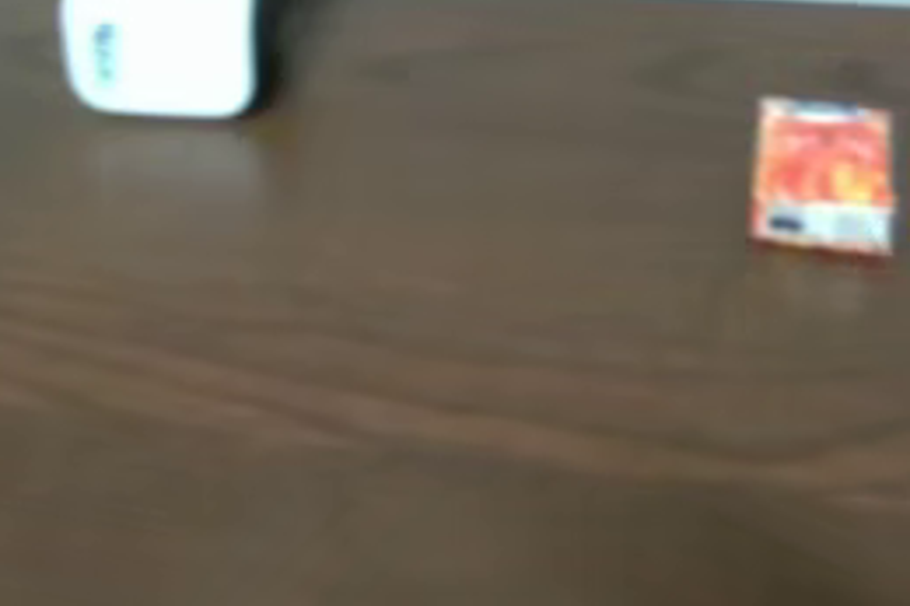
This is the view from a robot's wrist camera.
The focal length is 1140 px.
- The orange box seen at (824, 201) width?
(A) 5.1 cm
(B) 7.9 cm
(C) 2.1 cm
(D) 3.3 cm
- A
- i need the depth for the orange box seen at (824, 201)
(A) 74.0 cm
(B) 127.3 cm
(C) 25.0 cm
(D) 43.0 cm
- D
